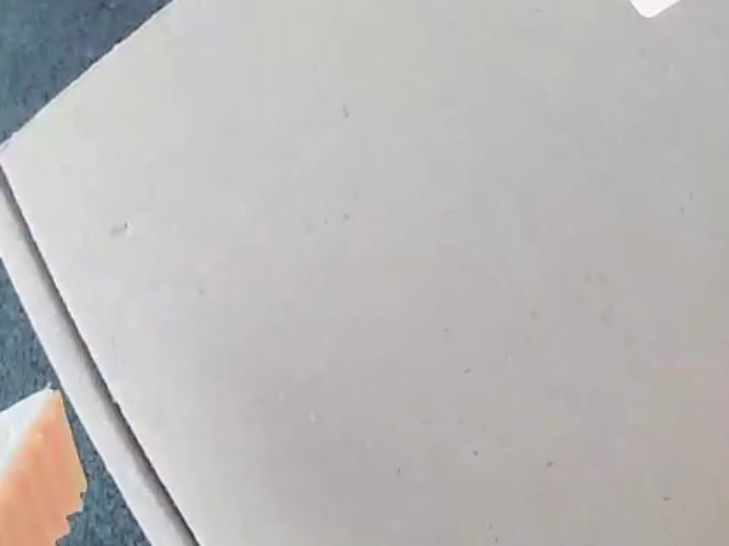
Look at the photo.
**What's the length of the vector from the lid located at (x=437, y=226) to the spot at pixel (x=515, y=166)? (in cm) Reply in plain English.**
Estimated: 1.3 centimeters.

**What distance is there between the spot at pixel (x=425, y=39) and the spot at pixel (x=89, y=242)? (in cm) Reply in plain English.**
About 5.7 centimeters apart.

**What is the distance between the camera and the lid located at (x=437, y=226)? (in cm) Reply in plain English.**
Approximately 12.4 centimeters.

